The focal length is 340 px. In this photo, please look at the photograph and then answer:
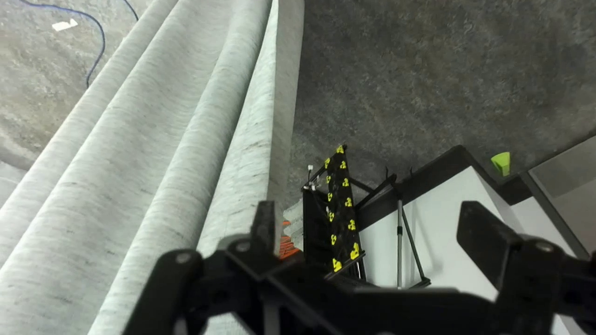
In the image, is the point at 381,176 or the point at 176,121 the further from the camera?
the point at 381,176

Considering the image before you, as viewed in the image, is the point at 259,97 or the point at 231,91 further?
the point at 231,91

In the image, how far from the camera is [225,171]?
355 mm

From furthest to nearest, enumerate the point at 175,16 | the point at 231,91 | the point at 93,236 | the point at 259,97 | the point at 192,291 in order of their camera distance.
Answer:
the point at 175,16
the point at 231,91
the point at 259,97
the point at 93,236
the point at 192,291

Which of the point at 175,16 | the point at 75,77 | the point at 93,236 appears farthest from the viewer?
the point at 75,77

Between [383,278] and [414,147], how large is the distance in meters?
0.730

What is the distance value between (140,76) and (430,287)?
3.968ft

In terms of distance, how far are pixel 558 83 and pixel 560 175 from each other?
46.5 cm

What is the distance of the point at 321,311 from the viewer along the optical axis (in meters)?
0.080

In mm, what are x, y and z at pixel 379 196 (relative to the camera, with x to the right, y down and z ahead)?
(412, 147, 1756)

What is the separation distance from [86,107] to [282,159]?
347mm

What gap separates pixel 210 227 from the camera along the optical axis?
0.997 ft

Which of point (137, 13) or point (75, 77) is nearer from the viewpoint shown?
point (137, 13)

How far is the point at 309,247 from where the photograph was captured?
4.510 feet

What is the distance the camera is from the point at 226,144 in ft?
1.439

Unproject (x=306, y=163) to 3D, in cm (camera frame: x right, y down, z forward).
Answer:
(4.1, -2.5, 186.9)

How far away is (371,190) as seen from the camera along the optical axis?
174.9cm

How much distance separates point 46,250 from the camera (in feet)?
1.051

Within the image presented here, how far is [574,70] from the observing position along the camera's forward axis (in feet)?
4.912

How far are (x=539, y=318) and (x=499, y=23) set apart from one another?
1.634 m

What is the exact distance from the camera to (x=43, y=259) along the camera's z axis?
31.4cm

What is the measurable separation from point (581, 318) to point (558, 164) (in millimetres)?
2036

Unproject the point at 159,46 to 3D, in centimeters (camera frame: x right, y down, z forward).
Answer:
(-26.5, -23.3, 65.2)
